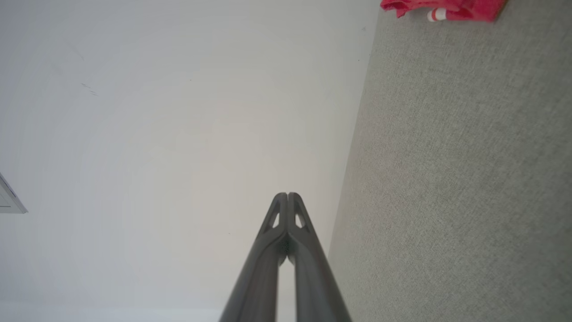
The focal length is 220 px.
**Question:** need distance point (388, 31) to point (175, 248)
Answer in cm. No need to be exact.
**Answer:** Around 82 centimetres.

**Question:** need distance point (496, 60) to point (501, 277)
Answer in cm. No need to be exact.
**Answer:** Around 13 centimetres.

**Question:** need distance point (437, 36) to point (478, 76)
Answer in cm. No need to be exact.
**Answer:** Around 6 centimetres.

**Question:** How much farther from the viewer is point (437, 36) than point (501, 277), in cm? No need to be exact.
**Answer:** It's 5 centimetres deeper.

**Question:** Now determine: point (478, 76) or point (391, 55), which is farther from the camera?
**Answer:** Point (391, 55), by depth.

